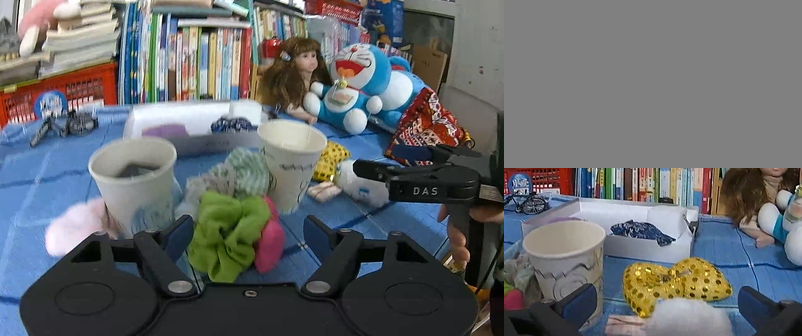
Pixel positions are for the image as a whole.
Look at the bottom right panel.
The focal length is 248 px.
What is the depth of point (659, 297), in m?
0.223
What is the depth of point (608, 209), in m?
0.560
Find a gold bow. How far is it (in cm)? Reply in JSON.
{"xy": [676, 281], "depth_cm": 24.6}
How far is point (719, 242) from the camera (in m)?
0.433
